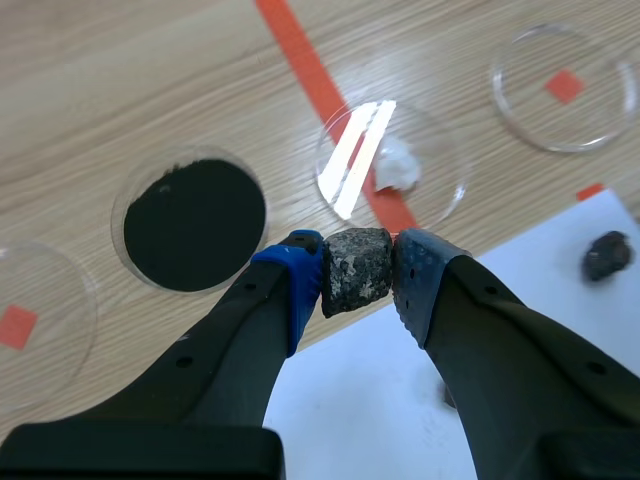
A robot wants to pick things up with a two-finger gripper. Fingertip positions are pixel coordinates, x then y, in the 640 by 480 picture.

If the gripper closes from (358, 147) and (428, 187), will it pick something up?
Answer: Yes

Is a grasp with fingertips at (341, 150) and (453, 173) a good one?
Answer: Yes

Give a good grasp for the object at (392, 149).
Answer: [[357, 164], [436, 168]]

